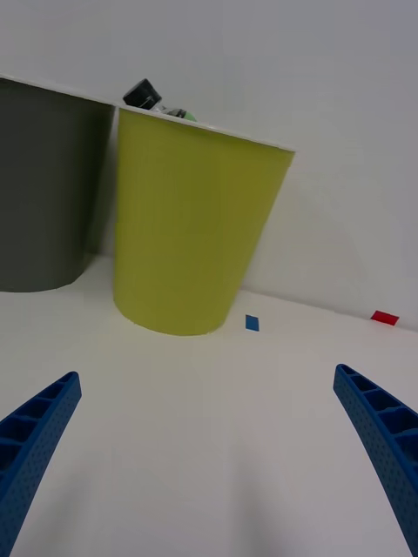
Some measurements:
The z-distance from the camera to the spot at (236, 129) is 46.6cm.
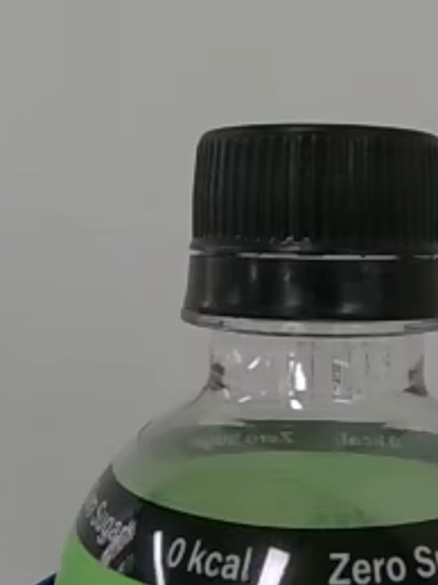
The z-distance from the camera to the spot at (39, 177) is 31.7cm.
